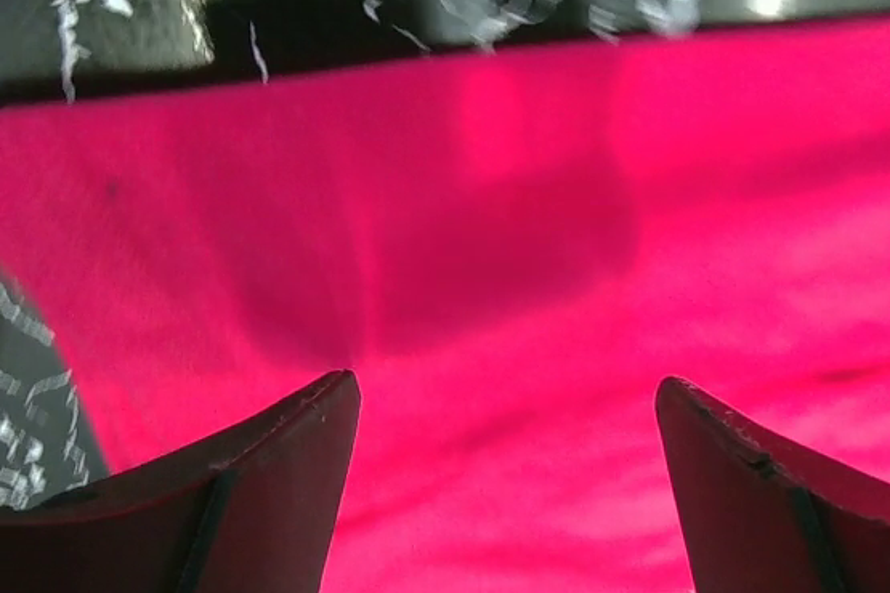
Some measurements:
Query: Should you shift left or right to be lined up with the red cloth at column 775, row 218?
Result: Right.
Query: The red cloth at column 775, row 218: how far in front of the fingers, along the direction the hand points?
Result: 4 cm.
